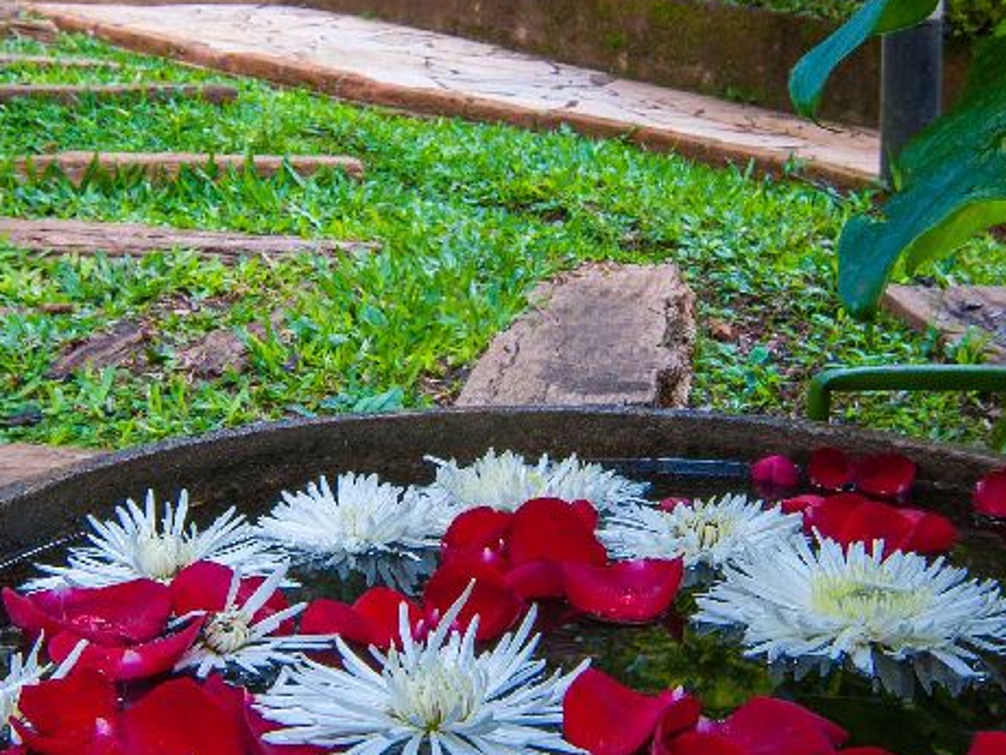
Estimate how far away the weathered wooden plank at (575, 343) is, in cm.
218.8
